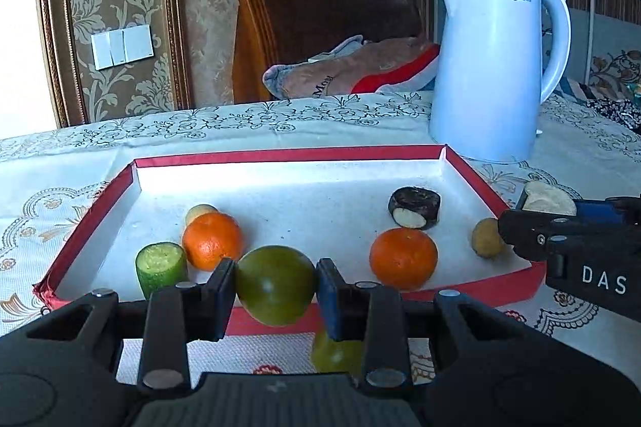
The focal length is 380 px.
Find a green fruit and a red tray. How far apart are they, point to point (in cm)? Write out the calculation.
Green fruit: at (275, 285), depth ≈ 13.7 cm
Red tray: at (87, 234), depth ≈ 26.3 cm
Gap across the image ≈ 14.3 cm
Depth gap = 26.3 − 13.7 = 12.6 cm
Straight-line distance = √(gap across the image² + depth gap²) = √(14.3² + 12.6²) = 19.1 cm
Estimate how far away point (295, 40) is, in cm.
131.3
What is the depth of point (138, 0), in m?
0.87
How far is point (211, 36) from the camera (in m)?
1.17
